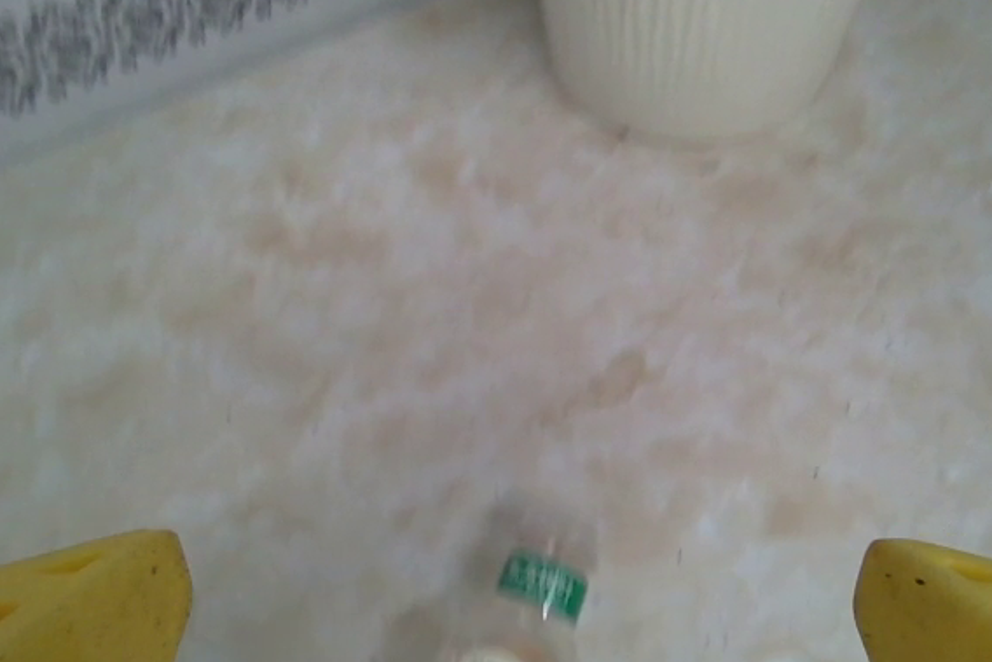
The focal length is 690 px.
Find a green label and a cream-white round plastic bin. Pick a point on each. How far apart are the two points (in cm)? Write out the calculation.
Green label: at (533, 579), depth ≈ 30.8 cm
Cream-white round plastic bin: at (699, 7), depth ≈ 39.3 cm
Gap across the image ≈ 31.1 cm
Depth gap = 39.3 - 30.8 = 8.5 cm
Straight-line distance = sqrt(gap across the image^2 + depth gap^2) = sqrt(31.1^2 + 8.5^2) = 32.2 cm
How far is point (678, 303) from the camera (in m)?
0.428
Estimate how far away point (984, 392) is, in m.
0.374
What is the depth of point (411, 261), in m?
0.469
